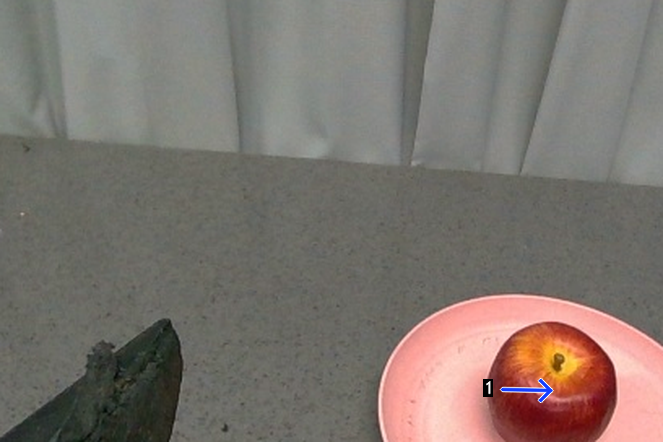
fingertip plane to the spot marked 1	20 centimetres
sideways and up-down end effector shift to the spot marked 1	9 centimetres to the right, then 21 centimetres down
